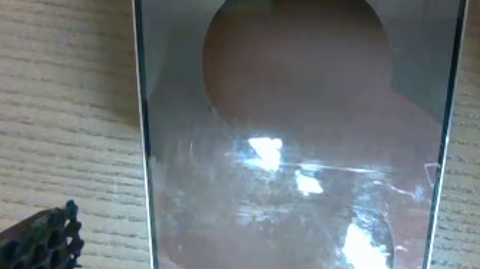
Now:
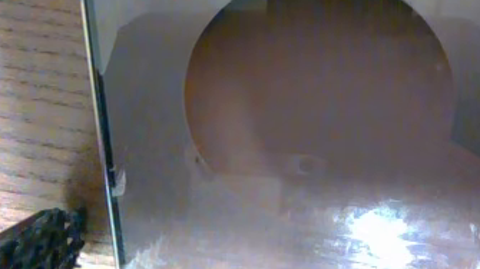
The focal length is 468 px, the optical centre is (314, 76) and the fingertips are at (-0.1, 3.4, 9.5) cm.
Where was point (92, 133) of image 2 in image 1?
[133, 96]
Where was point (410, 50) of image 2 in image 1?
[361, 28]
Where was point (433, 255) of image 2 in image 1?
[383, 180]
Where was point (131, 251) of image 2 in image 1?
[158, 183]
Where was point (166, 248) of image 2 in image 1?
[185, 180]
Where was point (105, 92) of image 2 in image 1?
[143, 62]
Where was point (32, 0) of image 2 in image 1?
out of view
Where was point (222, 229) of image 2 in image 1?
[228, 168]
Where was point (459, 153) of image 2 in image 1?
[397, 99]
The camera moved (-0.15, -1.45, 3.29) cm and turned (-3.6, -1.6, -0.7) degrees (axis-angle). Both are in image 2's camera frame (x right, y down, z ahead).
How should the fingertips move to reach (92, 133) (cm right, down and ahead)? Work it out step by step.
Same point in image 1: (133, 96)
Lens distortion: small
Corrected for the turn = (133, 96) rotated by (3.6, 1.6, 0.7) degrees = (148, 64)
Shift in y = 64 - 133 = -69 px
Pixels from centre = 64 - 76 = -12 px
Depth = (focal length · move down - pixels from centre · move ahead) / shift = (468 · (-1.45) - (-12) · 3.29) / (-69) = (-678.6 - (-39.48)) / (-69) = -639.12 / (-69) = 9.3 cm
Right of the camera = (x - centre x) · depth / focal length = (92 - 314) · 9.3 / 468 = -4.4 cm
Down from the camera = (y - centre y) · depth / focal length = (133 - 76) · 9.3 / 468 = 1.1 cm
Offset = (right, down, depth) - fingertips = (-4.4, 1.1, 9.3) - (-0.1, 3.4, 9.5) = (-4.3, -2.3, -0.2) cm
Would closing now pinch that exact spot? no
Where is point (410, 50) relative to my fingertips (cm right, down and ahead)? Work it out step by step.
Same point in image 1: (361, 28)
Lens distortion: small
Corrected for the turn = (361, 28) rotated by (3.6, 1.6, 0.7) degrees = (375, -1)
Shift in y = -1 - 50 = -51 px
Pixels from centre = -1 - 76 = -77 px
Depth = (focal length · move down - pixels from centre · move ahead) / shift = (468 · (-1.45) - (-77) · 3.29) / (-51) = (-678.6 - (-253.33)) / (-51) = -425.27 / (-51) = 8.3 cm
Right of the camera = (x - centre x) · depth / focal length = (410 - 314) · 8.3 / 468 = 1.7 cm
Down from the camera = (y - centre y) · depth / focal length = (50 - 76) · 8.3 / 468 = -0.5 cm
Offset = (right, down, depth) - fingertips = (1.7, -0.5, 8.3) - (-0.1, 3.4, 9.5) = (1.8, -3.9, -1.2) cm
Would closing now pinch that exact spot? no
